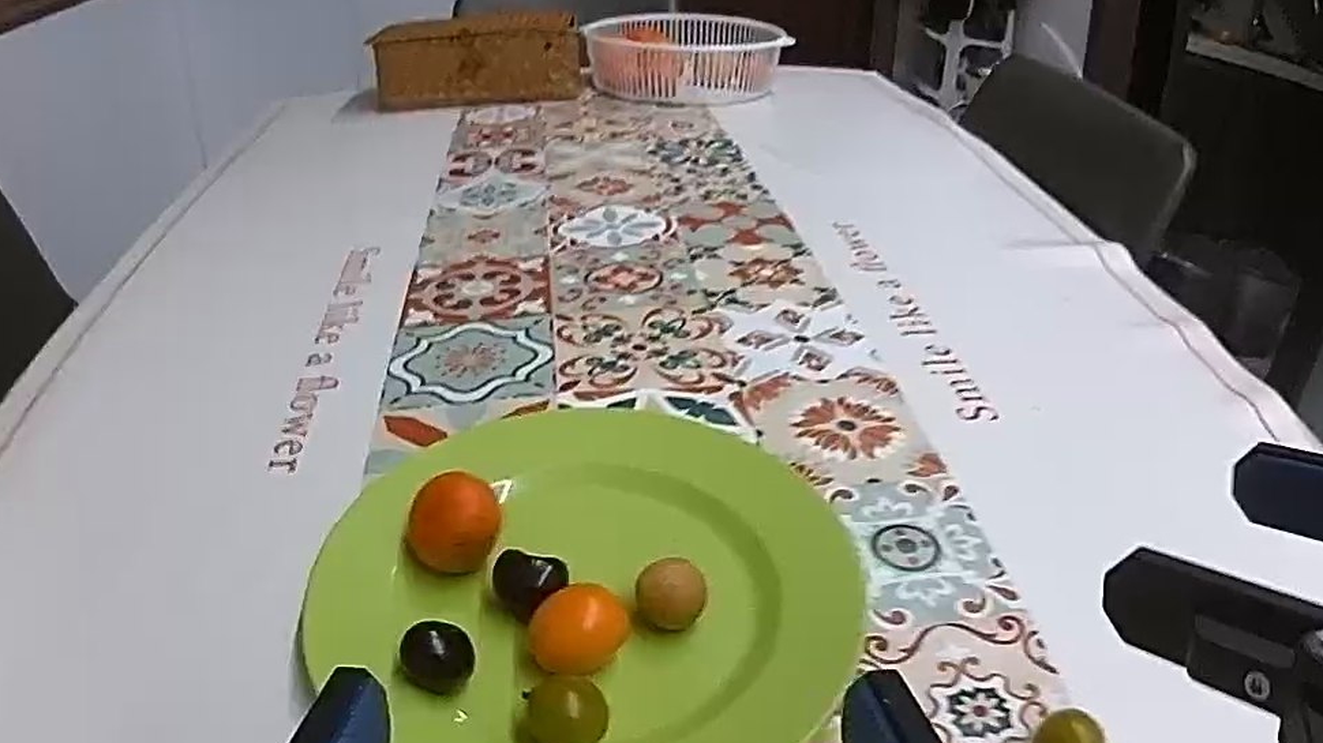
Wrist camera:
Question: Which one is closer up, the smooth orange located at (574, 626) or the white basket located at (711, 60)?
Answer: smooth orange

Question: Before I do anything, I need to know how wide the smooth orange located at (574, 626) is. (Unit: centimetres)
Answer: 3.7

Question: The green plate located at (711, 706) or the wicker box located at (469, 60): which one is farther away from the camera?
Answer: wicker box

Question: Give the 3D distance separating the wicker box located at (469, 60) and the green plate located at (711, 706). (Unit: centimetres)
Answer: 88.2

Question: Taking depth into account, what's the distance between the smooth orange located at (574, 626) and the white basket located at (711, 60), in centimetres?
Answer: 80.0

